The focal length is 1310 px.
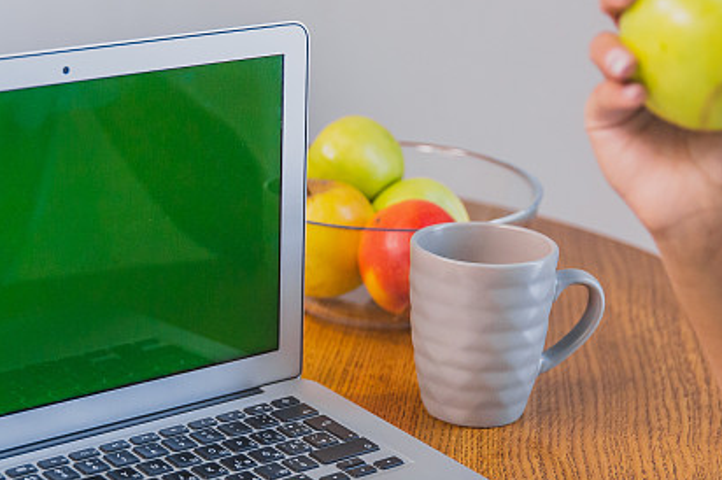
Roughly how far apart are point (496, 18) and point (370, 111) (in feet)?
1.01

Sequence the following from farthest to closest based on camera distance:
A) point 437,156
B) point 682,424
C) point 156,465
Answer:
point 437,156 → point 682,424 → point 156,465

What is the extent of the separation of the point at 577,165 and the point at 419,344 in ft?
5.73

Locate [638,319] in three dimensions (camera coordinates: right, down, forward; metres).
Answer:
(0.26, 0.08, 1.28)

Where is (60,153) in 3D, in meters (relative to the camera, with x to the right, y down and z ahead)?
(-0.21, -0.06, 0.89)

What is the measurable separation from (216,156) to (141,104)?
0.07 meters

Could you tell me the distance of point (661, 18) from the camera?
84 cm

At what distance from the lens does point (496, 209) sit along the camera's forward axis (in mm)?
1424

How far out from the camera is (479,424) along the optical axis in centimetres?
102

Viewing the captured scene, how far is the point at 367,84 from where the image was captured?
268 cm

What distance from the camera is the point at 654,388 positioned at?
3.69ft

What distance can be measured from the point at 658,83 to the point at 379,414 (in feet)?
1.10

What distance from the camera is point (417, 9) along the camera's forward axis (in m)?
2.64

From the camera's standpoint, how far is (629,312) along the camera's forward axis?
4.23 feet

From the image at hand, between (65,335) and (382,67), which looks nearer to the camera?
(65,335)

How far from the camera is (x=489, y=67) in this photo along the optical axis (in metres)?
2.68

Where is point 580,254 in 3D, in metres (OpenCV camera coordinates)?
(0.23, 0.02, 1.43)

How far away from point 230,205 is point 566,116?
1787mm

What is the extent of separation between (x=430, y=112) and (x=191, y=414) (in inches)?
71.0

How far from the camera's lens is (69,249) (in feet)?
2.98

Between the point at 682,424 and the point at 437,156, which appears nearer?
the point at 682,424

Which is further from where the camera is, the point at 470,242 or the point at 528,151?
the point at 528,151

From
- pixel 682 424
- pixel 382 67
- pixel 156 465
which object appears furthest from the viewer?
pixel 382 67
